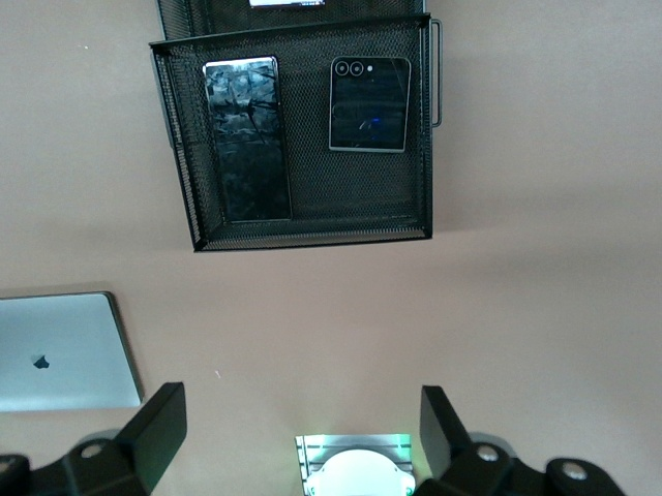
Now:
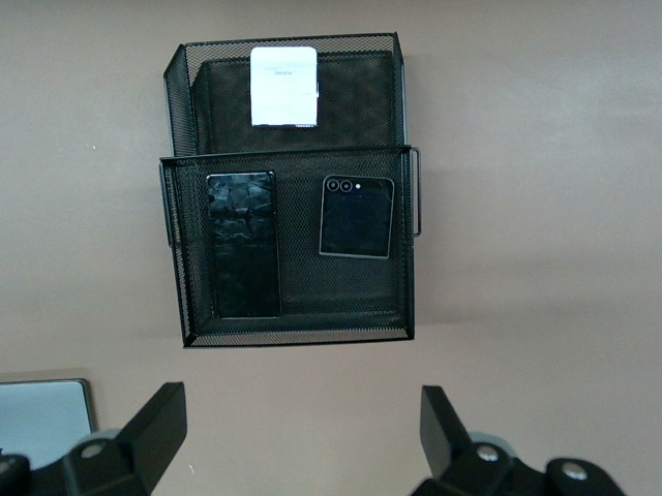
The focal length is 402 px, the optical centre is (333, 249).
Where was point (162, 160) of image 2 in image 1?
[152, 46]
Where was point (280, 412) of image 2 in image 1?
[299, 321]
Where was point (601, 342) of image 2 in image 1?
[636, 247]
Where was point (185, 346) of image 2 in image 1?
[196, 251]
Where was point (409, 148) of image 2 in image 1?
[428, 18]
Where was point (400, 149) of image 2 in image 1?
[419, 21]
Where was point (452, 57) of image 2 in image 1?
out of view
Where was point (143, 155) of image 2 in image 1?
[138, 54]
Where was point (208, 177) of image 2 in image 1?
[205, 66]
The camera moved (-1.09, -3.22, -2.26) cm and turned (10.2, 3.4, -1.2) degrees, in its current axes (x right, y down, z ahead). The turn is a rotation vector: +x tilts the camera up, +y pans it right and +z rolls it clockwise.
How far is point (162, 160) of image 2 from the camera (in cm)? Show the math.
Same point in image 1: (152, 46)
Lens distortion: small
With the camera's turn undone = (152, 46) rotated by (-10.2, -3.4, 1.2) degrees = (140, 121)
Parallax in y = 121 - 160 = -39 px
Pixels from centre = 121 - 249 = -128 px
Depth = (focal length × move down - pixels from centre × move ahead) / parallax = (402 × (-3.22) - (-128) × (-2.26)) / (-39) = (-1294.44 - 289.28) / (-39) = -1583.72 / (-39) = 40.6 cm
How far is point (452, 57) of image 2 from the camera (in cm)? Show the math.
Same point in image 1: out of view, so can't triangulate
Depth ≈ 51.5 cm
